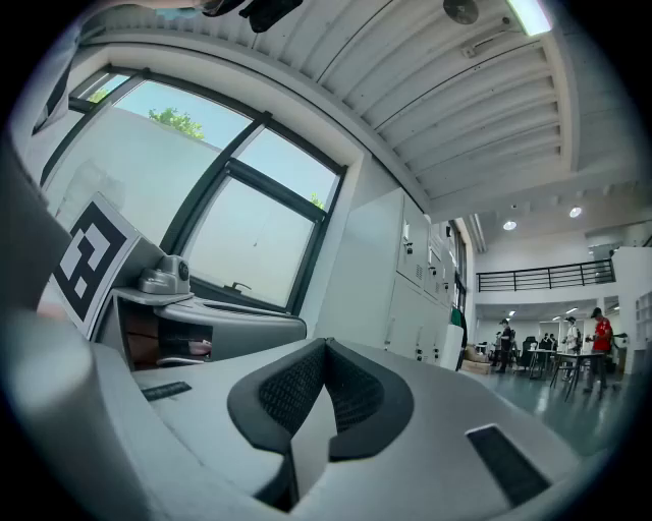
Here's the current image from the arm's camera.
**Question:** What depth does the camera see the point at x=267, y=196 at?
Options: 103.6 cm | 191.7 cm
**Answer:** 103.6 cm

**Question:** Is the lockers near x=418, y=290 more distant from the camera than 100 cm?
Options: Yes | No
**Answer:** No

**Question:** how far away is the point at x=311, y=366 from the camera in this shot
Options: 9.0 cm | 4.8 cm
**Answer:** 9.0 cm

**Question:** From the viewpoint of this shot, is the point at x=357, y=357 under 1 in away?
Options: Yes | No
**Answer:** No

